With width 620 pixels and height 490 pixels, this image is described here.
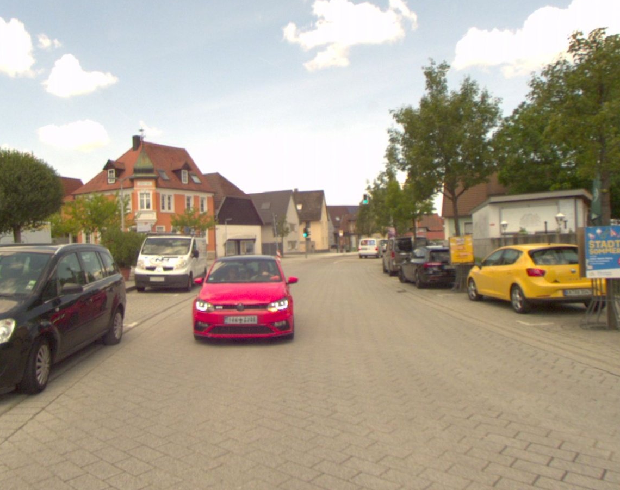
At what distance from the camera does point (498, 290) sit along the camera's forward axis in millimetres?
11780

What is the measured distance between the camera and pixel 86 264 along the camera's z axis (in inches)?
265

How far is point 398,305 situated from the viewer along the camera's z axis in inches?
558

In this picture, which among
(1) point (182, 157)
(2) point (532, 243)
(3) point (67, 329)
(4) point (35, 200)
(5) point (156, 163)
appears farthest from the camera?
(1) point (182, 157)

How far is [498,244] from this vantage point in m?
24.0

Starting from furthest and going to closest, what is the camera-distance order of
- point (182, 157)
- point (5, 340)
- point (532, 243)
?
point (182, 157)
point (532, 243)
point (5, 340)

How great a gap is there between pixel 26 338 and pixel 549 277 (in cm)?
945

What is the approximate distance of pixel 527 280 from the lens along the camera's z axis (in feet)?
35.0

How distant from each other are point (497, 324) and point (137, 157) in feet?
153

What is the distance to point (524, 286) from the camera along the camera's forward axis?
10731 mm

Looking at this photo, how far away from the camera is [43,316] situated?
509 cm

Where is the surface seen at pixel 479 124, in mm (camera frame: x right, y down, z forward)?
(4462, -3285, 14367)

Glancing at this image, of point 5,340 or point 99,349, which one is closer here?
point 5,340

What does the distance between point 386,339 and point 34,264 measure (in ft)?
19.5

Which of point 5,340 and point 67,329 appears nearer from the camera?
point 5,340

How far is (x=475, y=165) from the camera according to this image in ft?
50.0

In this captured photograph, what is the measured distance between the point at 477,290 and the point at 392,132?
20.2 ft

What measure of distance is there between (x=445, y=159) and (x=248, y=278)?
7.85 meters

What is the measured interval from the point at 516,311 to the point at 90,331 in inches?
337

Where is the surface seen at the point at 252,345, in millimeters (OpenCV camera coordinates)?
(-1051, 1703, 8362)

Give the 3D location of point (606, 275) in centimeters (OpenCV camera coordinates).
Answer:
(469, 51, 878)

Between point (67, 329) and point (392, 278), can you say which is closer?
point (67, 329)

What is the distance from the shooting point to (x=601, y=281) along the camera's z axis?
28.9 ft
